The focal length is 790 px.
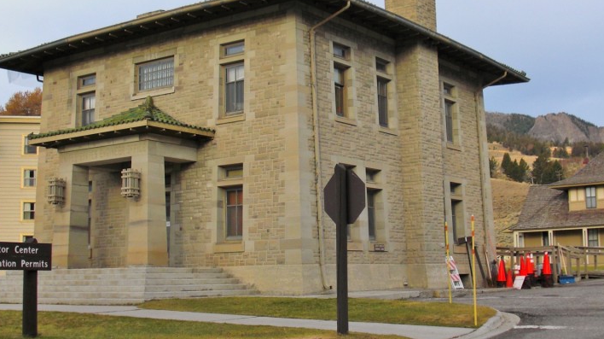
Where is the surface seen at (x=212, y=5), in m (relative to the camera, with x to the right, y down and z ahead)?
(-2.72, -5.00, 24.03)

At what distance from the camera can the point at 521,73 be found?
109ft

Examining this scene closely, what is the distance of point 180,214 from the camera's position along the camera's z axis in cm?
2514

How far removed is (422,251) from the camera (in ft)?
86.6

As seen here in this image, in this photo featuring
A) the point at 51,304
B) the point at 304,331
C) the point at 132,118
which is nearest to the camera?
the point at 304,331

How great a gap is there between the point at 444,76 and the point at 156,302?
52.2ft

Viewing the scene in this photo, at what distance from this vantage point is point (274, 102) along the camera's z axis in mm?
23654

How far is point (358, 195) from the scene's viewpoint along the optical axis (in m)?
12.3

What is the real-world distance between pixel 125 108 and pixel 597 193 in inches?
1535

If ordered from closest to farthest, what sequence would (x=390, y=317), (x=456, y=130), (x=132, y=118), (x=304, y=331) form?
(x=304, y=331), (x=390, y=317), (x=132, y=118), (x=456, y=130)

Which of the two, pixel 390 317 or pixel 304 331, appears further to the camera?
pixel 390 317

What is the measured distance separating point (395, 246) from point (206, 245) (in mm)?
6444

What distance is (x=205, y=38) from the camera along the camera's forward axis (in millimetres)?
25592

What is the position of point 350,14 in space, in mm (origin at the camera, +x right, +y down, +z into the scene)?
(1558, -5018, 25361)

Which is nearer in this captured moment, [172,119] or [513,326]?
[513,326]

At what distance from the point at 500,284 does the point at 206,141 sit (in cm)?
1312

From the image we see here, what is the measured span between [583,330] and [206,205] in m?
13.8

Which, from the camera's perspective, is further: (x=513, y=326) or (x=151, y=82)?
(x=151, y=82)

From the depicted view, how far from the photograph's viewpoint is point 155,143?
2346 centimetres

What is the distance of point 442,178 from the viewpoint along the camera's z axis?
92.6 feet

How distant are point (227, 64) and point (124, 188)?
5.25 metres

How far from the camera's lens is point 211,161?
80.9 ft

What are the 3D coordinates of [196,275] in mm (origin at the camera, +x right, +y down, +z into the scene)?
(-3003, 3016, 22543)
